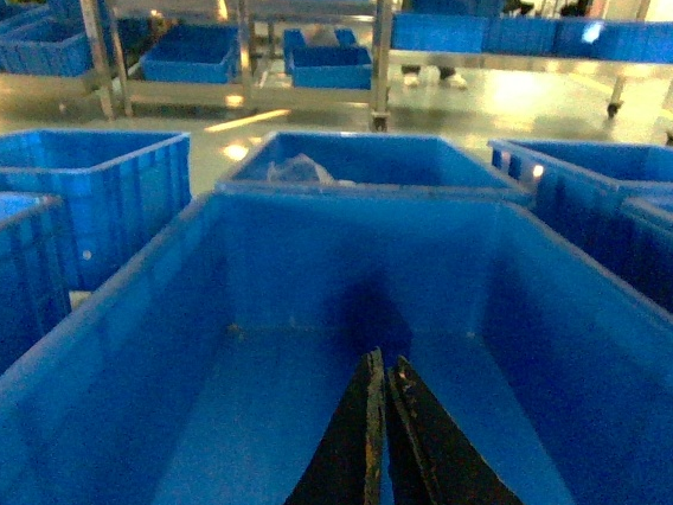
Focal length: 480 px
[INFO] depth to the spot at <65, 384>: 8.4 inches.
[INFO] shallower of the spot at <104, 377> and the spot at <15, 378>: The spot at <15, 378>.
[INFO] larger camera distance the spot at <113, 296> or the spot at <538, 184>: The spot at <538, 184>.
